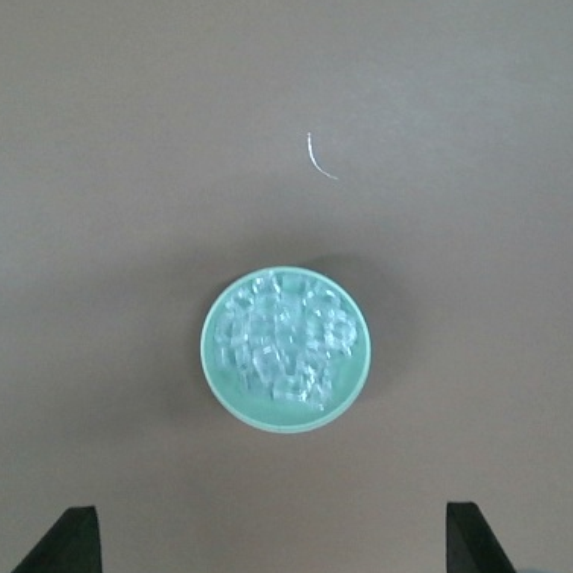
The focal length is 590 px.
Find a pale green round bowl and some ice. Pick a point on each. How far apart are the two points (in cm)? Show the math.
Pale green round bowl: pixel (216, 367), depth ≈ 47.9 cm
Ice: pixel (286, 336), depth ≈ 47.9 cm
Difference across the image ≈ 6.2 cm
Depth difference = 47.9 - 47.9 = 0.0 cm
Total distance = √(difference across the image² + depth difference²) = √(6.2² + 0.0²) = 6.2 cm
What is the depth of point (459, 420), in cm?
52.8
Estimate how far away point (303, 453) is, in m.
0.536
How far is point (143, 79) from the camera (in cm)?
47.7
